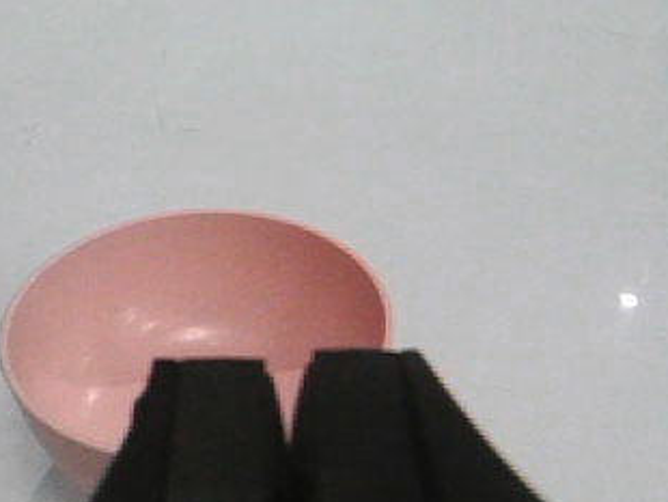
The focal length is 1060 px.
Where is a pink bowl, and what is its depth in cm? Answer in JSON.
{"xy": [195, 311], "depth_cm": 42.7}
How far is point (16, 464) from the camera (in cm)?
38.9
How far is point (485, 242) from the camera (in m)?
0.509
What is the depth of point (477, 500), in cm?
8.9
